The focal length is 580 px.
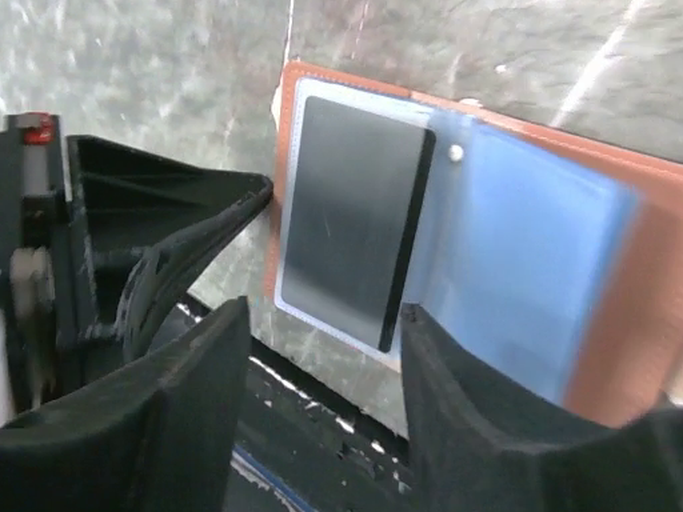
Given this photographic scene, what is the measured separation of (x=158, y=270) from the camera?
18.4 cm

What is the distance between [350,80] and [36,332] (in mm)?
134

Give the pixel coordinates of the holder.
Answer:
(676, 228)

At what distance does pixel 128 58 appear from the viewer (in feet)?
0.998

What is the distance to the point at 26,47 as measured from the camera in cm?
38.1

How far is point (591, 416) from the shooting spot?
18.2 centimetres

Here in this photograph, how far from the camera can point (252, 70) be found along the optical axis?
0.245m

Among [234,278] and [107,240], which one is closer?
[107,240]

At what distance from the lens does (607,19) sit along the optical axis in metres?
0.152

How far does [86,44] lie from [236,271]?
0.167m

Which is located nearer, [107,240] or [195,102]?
[107,240]

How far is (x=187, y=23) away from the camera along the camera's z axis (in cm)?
26.6

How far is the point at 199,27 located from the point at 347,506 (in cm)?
23.0

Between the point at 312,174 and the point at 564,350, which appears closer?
the point at 564,350

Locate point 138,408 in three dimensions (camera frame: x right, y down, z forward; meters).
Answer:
(-0.028, 0.021, 0.079)

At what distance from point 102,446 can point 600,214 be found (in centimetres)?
14.6

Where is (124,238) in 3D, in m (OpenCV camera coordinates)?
(-0.074, -0.006, 0.197)

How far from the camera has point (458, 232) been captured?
197 mm

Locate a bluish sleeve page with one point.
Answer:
[528,256]
